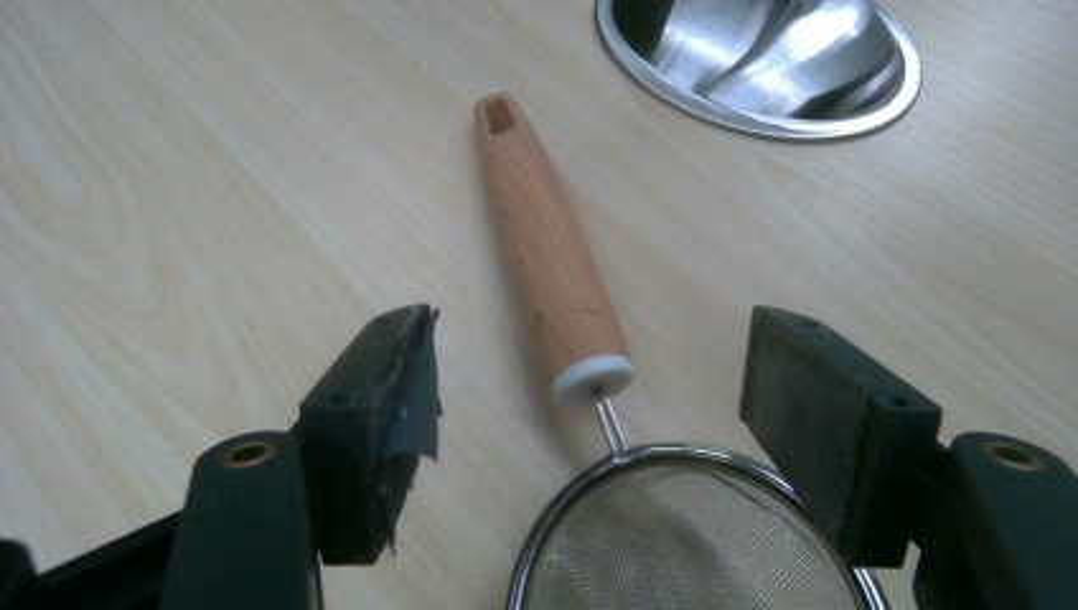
Operator: Can the hand, opened 5 centimetres, get around the tapered wooden handle at (578, 336)?
Robot: yes
Operator: I want to know how far the tapered wooden handle at (578, 336) is from the camera.
Robot: 13.2 centimetres
